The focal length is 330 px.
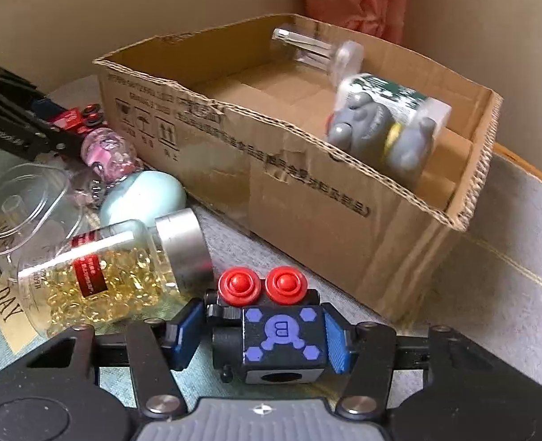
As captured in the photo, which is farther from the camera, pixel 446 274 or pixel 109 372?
pixel 446 274

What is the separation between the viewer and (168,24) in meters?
0.476

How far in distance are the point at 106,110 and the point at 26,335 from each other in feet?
0.560

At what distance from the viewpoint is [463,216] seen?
11.5 centimetres

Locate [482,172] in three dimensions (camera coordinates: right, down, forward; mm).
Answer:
(105, -25, 140)

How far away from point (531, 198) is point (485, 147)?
0.585 ft

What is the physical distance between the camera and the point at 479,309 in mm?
175

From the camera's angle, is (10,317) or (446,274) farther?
(446,274)

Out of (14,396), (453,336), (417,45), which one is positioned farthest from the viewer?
(417,45)

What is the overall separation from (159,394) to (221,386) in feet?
0.296

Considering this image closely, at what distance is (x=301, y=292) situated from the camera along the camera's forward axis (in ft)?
0.426

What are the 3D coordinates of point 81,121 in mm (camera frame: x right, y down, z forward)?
(-155, -83, 234)

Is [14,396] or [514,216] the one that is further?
[514,216]

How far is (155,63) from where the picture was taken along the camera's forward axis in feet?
0.790

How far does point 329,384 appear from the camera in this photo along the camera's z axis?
138 millimetres

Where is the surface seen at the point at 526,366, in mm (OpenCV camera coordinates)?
(161, 89, 147)

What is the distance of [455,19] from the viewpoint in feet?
2.345

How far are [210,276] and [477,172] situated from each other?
140 mm

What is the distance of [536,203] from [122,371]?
1.216ft

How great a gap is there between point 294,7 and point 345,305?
0.785m

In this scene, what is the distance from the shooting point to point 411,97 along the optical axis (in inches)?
9.08

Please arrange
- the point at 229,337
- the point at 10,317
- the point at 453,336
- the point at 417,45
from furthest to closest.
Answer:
the point at 417,45 > the point at 10,317 > the point at 229,337 > the point at 453,336

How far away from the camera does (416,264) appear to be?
128mm
